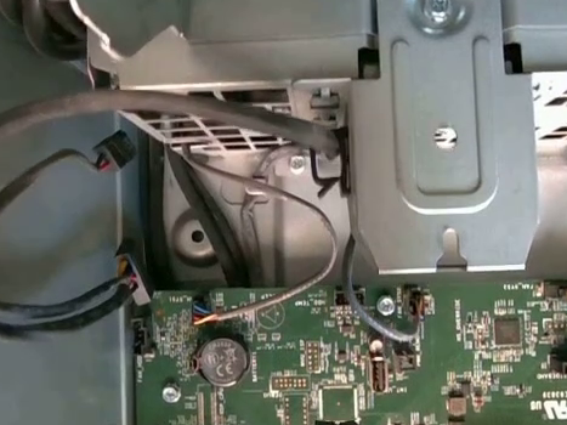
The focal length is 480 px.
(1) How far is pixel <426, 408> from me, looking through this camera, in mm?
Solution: It's 199 millimeters away.
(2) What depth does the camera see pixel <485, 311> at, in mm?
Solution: Maybe 201 millimeters.
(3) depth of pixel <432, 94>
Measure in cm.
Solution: Around 12.8 centimeters.
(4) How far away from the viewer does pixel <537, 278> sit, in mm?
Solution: Roughly 214 millimeters from the viewpoint.
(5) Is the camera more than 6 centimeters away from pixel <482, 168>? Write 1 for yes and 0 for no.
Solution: 1
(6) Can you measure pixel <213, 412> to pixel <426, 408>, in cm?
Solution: Roughly 9.3 centimeters in a straight line.
